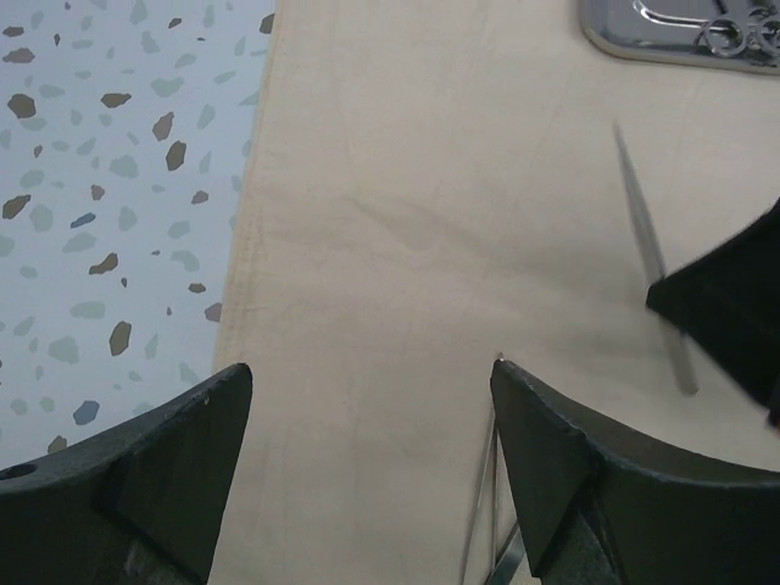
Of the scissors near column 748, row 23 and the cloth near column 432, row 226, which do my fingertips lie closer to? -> The cloth
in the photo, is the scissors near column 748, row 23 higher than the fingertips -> Yes
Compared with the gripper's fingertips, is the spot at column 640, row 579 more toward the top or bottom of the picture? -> Bottom
